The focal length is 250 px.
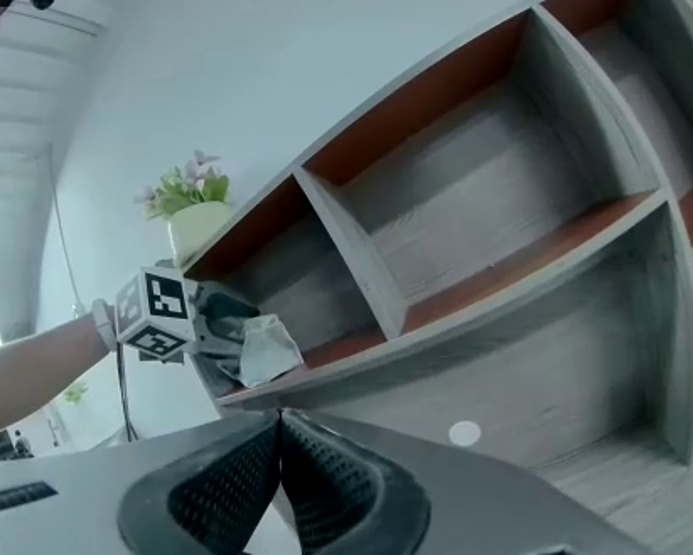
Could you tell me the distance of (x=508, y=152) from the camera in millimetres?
307

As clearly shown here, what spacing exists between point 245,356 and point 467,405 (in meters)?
0.340

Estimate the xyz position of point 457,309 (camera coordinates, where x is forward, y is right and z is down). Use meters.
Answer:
(0.234, 0.103, 0.028)

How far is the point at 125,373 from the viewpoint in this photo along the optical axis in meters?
0.727

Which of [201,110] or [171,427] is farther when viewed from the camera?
[171,427]

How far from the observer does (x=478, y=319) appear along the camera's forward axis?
0.333 metres

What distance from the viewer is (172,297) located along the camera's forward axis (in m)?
0.239

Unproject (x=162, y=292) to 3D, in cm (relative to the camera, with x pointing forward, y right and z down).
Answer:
(22.9, -19.7, 1.5)

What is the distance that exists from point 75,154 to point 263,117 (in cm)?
121.2

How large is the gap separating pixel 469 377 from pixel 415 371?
8.0cm

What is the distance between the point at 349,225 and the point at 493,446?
40.4cm

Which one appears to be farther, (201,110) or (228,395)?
(201,110)

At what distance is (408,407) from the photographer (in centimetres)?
39.1

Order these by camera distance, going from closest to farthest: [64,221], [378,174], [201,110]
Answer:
[378,174] → [201,110] → [64,221]

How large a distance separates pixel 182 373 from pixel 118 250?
1.576 feet

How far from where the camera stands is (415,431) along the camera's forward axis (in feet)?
1.280

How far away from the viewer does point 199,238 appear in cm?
32.7

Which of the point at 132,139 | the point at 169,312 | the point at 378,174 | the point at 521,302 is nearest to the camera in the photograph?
the point at 169,312

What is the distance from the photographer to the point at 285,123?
39.7cm

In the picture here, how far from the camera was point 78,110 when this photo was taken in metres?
0.704

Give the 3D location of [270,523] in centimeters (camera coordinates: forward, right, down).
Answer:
(53.4, -18.0, 71.9)

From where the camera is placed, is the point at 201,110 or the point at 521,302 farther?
the point at 201,110

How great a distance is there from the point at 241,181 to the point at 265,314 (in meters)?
0.259
